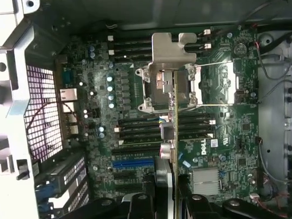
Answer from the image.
how far is it pixel (232, 112) to pixel (228, 204)
I need it in inches. Tell me briefly. 10.5 in or so.
how far between pixel (228, 28) and pixel (137, 126)
I need it in inches. Tell me briefly. Around 7.8 in, point to point.
Do you think pixel (47, 104) or pixel (103, 218) is closer to the camera? Answer in a sentence. Pixel (103, 218) is nearer the lens.
Q: distance between pixel (76, 169) and pixel (47, 104) (inches)? Tell me briefly. Around 3.9 in, point to point.
Distance of pixel (228, 28) from the lens (inches)? Answer in a sentence. It's 12.1 in away.
